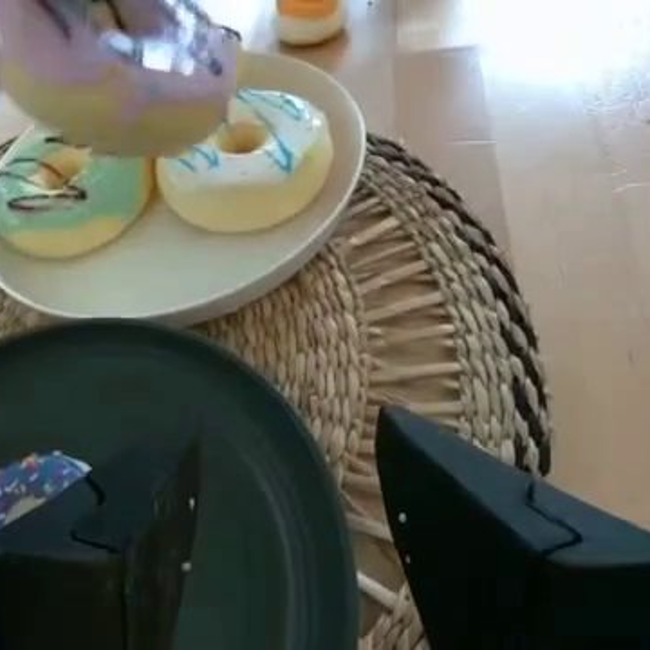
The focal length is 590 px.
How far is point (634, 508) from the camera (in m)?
0.181
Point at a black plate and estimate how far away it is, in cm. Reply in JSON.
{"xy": [255, 452], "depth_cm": 19.9}
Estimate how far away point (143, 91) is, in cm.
16.7
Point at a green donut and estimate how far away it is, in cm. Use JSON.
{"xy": [65, 195], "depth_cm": 26.9}
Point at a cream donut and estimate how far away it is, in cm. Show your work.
Position in the image: (246, 159)
Opposite edges: (188, 221), (319, 110)
Size in the image = √((319 − 188)² + (221 − 110)²) = 172 px
Real size ≈ 8.0 cm
Distance = focal length × real size ÷ size in the image = 590 × 8.0 ÷ 172 = 27.4 cm
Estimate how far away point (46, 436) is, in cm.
22.5
